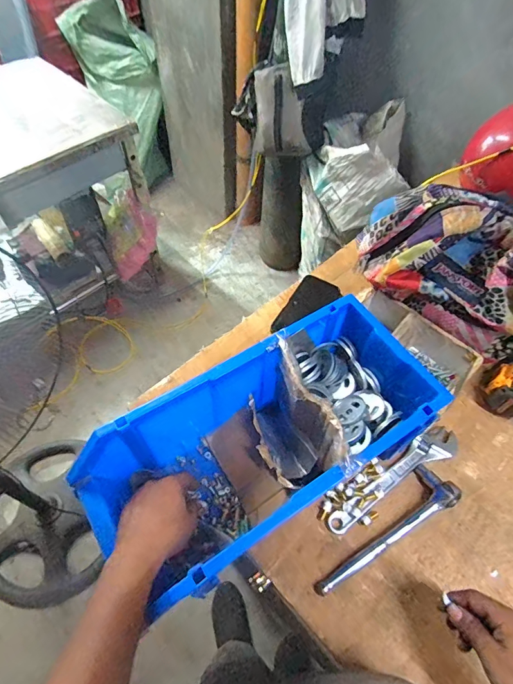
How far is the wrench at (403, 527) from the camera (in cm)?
55.7
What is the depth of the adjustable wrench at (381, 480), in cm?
60.4
